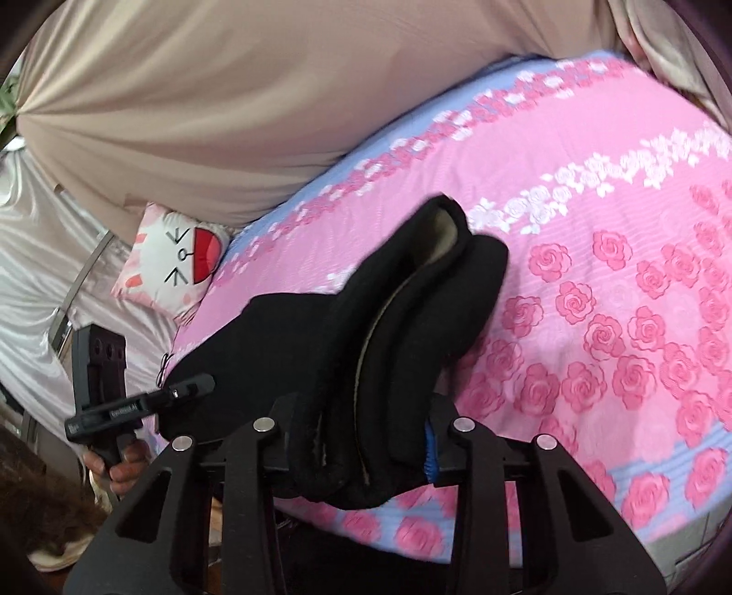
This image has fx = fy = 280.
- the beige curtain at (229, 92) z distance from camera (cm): 35.0
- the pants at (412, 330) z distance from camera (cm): 10.3
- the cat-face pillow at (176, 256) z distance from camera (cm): 71.6
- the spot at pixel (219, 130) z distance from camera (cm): 42.2
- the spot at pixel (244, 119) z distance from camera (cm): 40.8
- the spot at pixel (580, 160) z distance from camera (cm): 19.8
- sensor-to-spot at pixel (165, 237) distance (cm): 69.9
